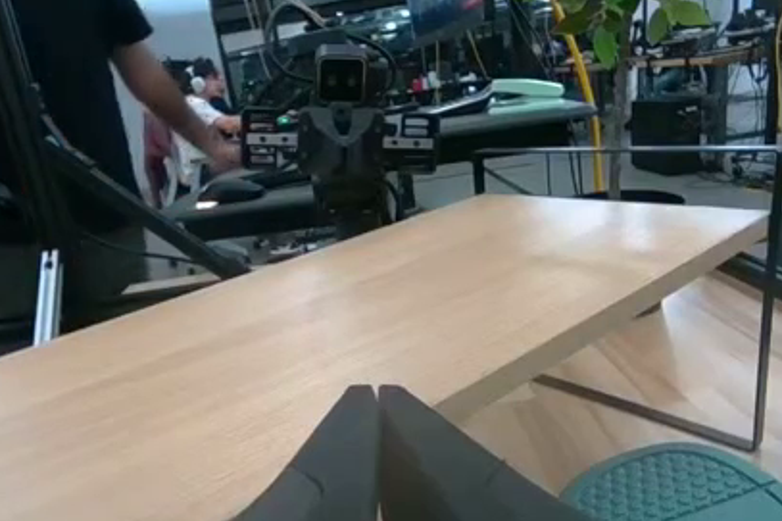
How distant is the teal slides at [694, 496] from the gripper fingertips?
roughly 19.5 cm

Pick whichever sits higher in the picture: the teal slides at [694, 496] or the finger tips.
the finger tips

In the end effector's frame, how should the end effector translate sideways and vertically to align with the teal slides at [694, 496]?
right 13.3 cm / down 9.9 cm

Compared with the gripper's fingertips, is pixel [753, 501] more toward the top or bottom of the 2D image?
bottom

